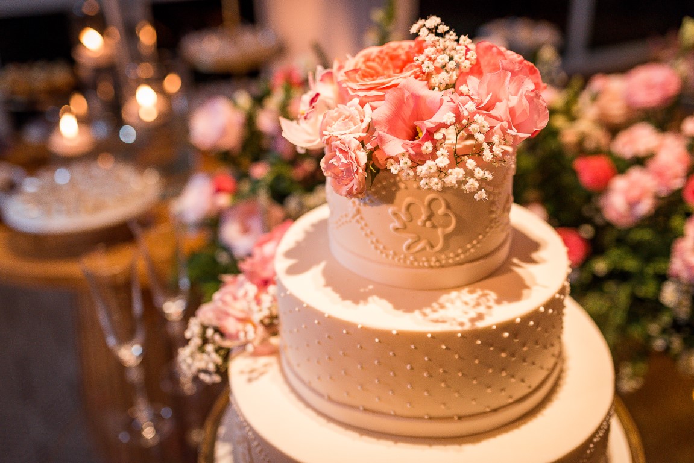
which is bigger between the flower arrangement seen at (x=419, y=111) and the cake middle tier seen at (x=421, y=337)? the cake middle tier
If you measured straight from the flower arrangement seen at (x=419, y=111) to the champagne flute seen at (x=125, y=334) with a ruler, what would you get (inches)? 16.9 inches
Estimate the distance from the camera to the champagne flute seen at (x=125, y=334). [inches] 34.1 inches
